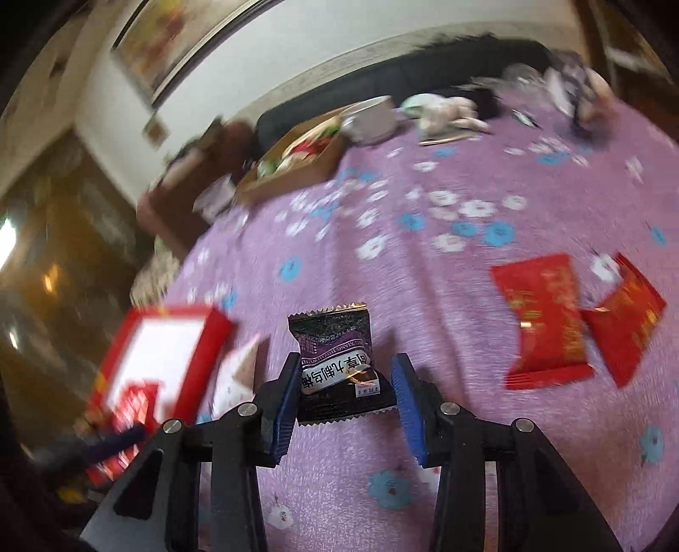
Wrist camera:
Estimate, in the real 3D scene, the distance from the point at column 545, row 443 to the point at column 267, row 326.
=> 20.0 cm
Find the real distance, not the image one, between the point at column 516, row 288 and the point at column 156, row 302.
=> 230.5 cm
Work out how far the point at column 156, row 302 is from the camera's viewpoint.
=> 172.8 cm
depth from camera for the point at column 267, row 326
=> 20.6 cm
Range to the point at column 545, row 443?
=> 4.9 cm
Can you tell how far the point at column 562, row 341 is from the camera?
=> 9.0 cm
